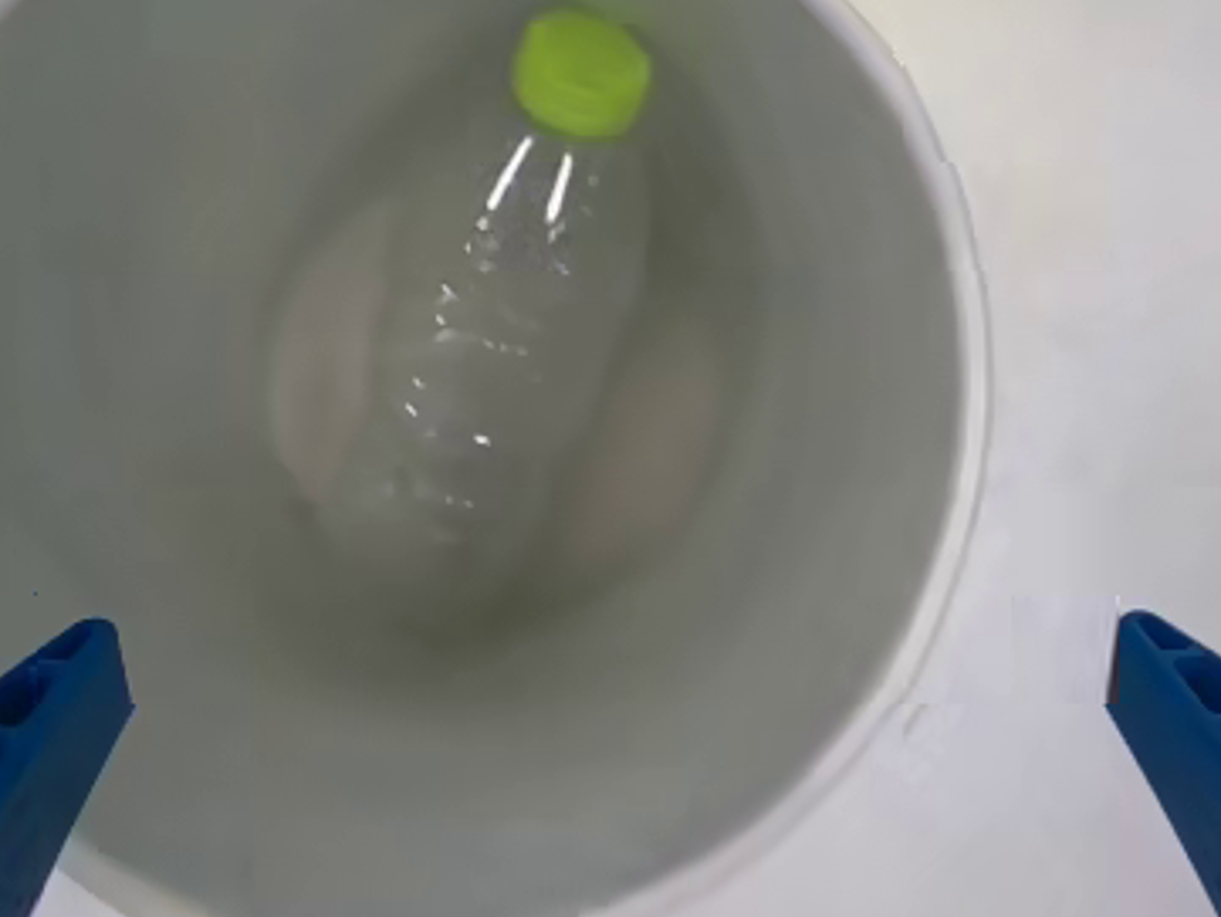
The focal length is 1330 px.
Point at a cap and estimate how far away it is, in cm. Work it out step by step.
Position in the image: (566, 72)
Edge pixels: (519, 54), (644, 96)
Span in the image = √((644 - 519)² + (96 - 54)²) = 132 px
True span ≈ 3.1 cm
Depth = focal length · true span / span in the image = 1330 · 3.1 / 132 = 31.2 cm
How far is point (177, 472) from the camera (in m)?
0.369
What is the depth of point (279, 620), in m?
0.369
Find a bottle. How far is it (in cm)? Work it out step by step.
Position in the image: (512, 289)
Edge pixels: (389, 286), (617, 348)
Span in the image = √((617 - 389)² + (348 - 286)²) = 236 px
True span ≈ 8.2 cm
Depth = focal length · true span / span in the image = 1330 · 8.2 / 236 = 46.2 cm
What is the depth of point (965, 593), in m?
0.462
